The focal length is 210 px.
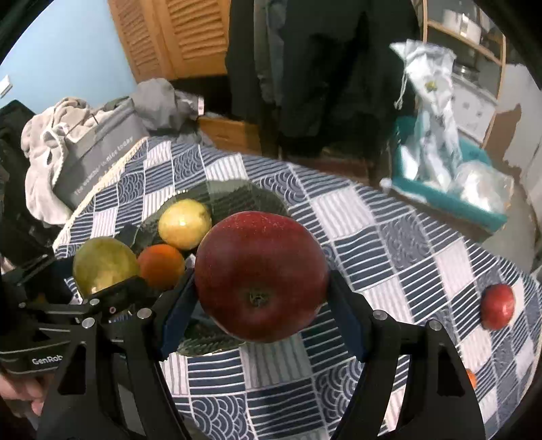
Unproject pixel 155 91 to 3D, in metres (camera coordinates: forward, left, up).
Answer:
(0.607, 0.403, 0.482)

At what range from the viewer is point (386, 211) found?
263 millimetres

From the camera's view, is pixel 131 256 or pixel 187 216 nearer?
pixel 131 256

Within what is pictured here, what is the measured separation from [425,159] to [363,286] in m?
0.36

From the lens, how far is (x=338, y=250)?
24.6cm

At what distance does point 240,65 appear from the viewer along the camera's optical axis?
0.45m

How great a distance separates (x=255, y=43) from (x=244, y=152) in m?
0.50

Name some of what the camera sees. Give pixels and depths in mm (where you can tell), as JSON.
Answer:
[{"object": "small orange fruit", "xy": [471, 378]}, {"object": "grey bag", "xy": [101, 158], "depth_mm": 421}, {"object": "large red apple", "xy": [260, 276], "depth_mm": 90}]

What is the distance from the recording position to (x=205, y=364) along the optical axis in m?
0.20

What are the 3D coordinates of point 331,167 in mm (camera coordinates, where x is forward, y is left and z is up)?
(697, -246, 184)

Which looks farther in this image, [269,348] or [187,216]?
[187,216]

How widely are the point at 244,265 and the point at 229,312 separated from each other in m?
0.03

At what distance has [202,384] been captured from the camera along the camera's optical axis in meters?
0.17

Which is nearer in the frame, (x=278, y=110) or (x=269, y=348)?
(x=269, y=348)

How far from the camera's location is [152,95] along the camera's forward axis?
0.60 metres

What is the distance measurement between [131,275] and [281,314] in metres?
0.12

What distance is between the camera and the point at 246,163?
1.180ft

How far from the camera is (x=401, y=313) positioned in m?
0.20
